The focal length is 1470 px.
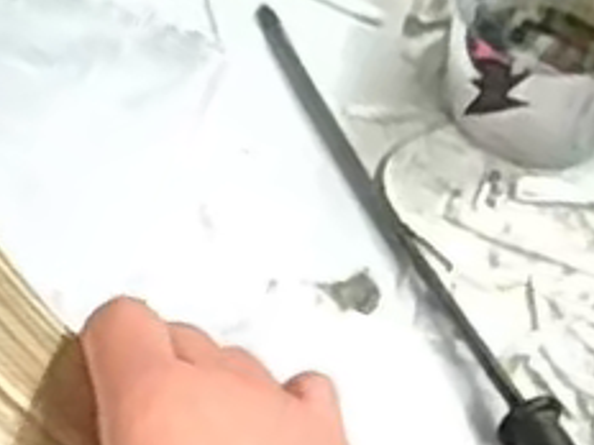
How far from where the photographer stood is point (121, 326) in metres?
0.378

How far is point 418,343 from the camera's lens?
470mm

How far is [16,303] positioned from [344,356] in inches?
4.50

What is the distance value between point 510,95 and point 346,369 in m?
0.105

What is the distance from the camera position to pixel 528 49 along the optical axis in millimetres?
523

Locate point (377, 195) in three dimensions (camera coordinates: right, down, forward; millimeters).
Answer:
(27, -9, 501)

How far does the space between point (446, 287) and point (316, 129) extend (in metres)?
0.079

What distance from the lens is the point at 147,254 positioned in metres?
0.471

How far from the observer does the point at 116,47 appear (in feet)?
1.344

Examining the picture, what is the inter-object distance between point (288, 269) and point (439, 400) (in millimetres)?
66

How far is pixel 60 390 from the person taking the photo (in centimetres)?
38.9

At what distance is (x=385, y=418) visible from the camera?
0.457m

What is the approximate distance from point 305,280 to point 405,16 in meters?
0.124

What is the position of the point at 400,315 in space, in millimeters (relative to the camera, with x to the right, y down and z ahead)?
(34, 30, 476)

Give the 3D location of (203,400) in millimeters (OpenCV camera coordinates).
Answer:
(-22, 43, 353)

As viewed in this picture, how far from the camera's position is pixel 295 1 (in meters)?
0.553

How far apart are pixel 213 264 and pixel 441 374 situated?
0.268 ft

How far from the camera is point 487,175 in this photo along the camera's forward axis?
0.505 m
